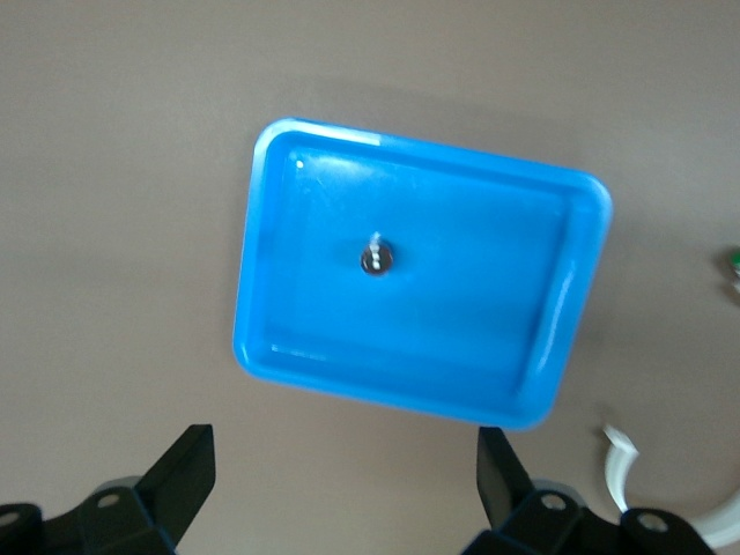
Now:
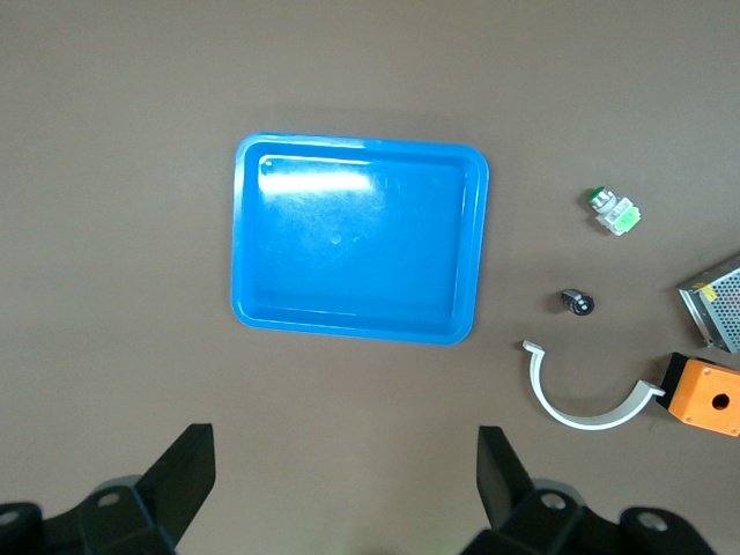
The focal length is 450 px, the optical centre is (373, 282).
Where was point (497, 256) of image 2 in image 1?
[593, 318]
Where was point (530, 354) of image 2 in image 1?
[611, 445]
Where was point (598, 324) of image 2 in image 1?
[706, 416]
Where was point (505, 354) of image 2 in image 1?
[579, 439]
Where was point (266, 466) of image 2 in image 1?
[259, 533]
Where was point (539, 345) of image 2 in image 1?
[626, 434]
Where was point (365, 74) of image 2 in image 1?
[452, 47]
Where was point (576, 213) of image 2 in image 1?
[709, 275]
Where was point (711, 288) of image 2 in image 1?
out of view
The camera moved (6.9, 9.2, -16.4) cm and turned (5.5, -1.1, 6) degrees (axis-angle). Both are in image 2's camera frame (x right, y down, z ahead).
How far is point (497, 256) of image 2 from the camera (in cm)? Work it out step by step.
Match in image 1: (593, 318)
Lens distortion: small
Without the rotation = (593, 318) rotated by (-5.5, 1.1, -6) degrees = (611, 338)
Parallax in x = 611 - 497 = 114 px
Pixels from centre = 611 - 373 = 238 px
Depth = (focal length × move right - pixels from centre × move ahead) / parallax = (450 × 6.9 - 238 × (-16.4)) / 114 = (3105 - (-3903.2)) / 114 = 7008.2 / 114 = 61.5 cm
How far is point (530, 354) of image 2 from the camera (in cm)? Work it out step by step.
Match in image 1: (611, 445)
Lens distortion: small
Without the rotation = (611, 445) rotated by (-5.5, 1.1, -6) degrees = (650, 470)
Parallax in x = 650 - 530 = 120 px
Pixels from centre = 650 - 373 = 277 px
Depth = (focal length × move right - pixels from centre × move ahead) / parallax = (450 × 6.9 - 277 × (-16.4)) / 120 = (3105 - (-4542.8)) / 120 = 7647.8 / 120 = 63.7 cm
